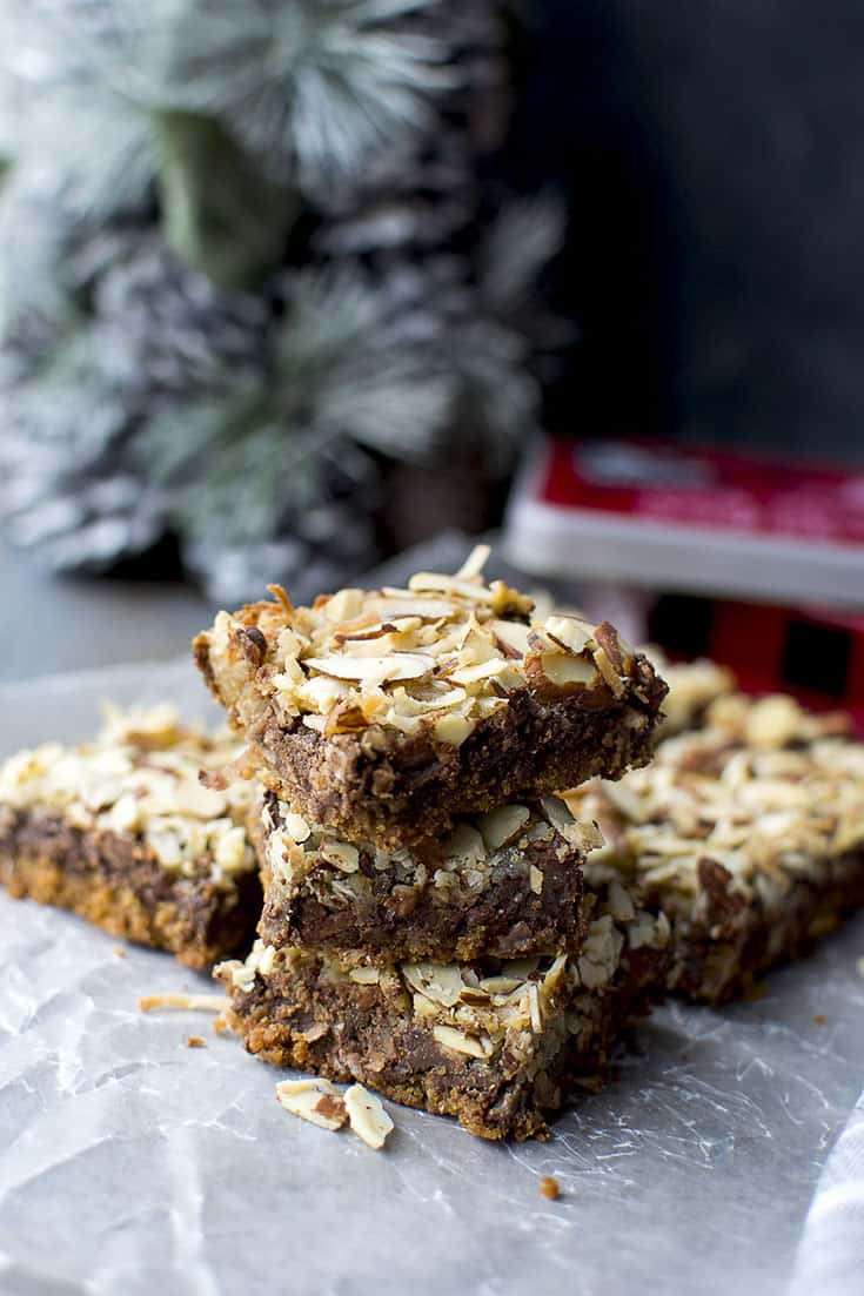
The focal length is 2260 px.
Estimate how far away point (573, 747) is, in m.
0.320
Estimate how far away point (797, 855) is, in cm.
37.1
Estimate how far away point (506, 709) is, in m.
0.311
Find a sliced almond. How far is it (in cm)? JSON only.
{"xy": [374, 666], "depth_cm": 31.8}
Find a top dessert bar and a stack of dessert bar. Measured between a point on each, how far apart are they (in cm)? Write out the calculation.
Top dessert bar: pixel (427, 700), depth: about 31.3 cm
Stack of dessert bar: pixel (439, 841), depth: about 31.6 cm
Difference in the image plane: about 2.0 cm
Depth difference = 31.6 - 31.3 = 0.3 cm
Total distance = sqrt(difference in the image plane^2 + depth difference^2) = sqrt(2.0^2 + 0.3^2) = 2.0 cm
